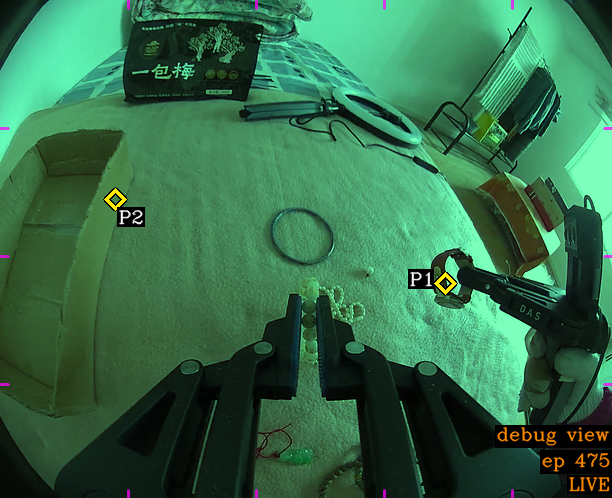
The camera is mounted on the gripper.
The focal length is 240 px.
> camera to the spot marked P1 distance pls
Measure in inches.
7.3
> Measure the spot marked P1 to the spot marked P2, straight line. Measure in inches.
12.5
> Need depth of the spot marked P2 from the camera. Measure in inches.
6.6
